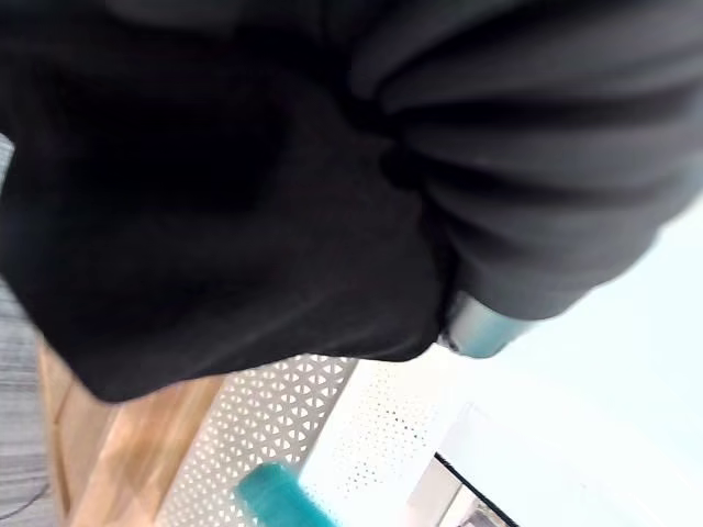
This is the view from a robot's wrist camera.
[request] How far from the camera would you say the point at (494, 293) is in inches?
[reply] Maybe 3.1 inches.
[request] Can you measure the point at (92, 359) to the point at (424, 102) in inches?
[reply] Best guess: 2.8 inches.
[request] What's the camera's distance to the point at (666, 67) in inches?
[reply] Estimated at 1.6 inches.
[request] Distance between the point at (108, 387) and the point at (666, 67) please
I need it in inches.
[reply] approx 3.9 inches
